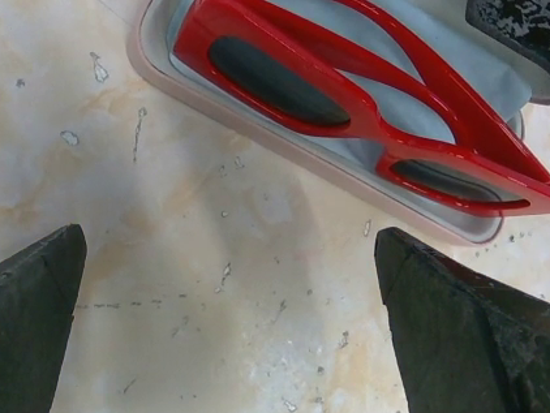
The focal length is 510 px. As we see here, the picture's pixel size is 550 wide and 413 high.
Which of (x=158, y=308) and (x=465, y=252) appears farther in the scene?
(x=465, y=252)

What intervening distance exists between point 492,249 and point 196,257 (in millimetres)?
136

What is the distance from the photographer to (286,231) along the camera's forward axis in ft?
0.616

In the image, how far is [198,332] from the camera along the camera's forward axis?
0.171 metres

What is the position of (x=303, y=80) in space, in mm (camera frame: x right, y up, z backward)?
(8, 36, -146)

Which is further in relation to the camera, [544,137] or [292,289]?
[544,137]

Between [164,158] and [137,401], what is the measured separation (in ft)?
0.258

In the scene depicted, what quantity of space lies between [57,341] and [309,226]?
9.9cm

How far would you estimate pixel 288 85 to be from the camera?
0.499 feet

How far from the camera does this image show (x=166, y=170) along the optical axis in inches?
6.65

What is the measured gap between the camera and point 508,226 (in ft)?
0.781

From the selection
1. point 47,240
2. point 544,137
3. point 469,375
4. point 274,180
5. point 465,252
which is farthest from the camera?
point 544,137

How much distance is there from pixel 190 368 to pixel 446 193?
0.107 m

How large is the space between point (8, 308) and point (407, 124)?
0.139m

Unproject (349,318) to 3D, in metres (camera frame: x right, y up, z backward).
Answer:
(0.028, -0.042, -0.198)

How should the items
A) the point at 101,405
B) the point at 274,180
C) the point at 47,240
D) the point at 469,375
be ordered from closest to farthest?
1. the point at 469,375
2. the point at 47,240
3. the point at 101,405
4. the point at 274,180

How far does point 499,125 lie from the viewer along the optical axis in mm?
177

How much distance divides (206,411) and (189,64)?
114 millimetres

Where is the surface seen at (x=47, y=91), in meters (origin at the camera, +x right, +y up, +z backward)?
(-0.072, 0.036, -0.153)

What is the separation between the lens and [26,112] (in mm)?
150

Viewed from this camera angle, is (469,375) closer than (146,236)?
Yes

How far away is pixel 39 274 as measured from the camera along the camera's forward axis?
11.4 cm

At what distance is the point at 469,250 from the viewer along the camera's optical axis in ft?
0.745
